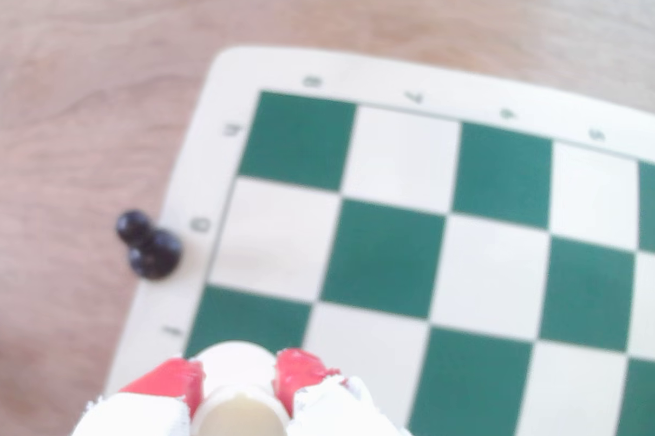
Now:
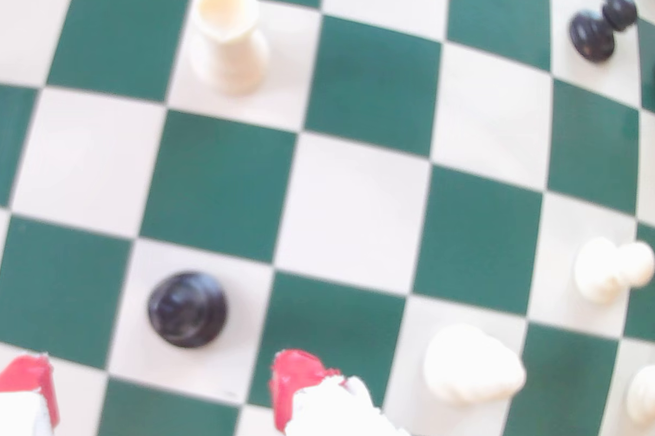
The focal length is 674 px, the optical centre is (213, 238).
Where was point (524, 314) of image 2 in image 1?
out of view
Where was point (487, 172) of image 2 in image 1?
out of view
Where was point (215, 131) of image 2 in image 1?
out of view
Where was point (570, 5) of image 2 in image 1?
out of view
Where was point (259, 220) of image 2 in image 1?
out of view
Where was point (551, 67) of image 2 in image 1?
out of view
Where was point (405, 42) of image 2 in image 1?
out of view
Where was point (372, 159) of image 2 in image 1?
out of view
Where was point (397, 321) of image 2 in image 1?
out of view
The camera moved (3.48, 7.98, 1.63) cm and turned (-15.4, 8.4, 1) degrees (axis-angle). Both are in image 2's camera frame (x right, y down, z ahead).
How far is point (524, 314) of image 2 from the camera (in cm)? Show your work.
Same point in image 1: out of view, so can't triangulate
Estimated depth ≈ 16.7 cm
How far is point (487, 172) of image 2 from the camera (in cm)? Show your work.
Same point in image 1: out of view, so can't triangulate
Estimated depth ≈ 17.2 cm
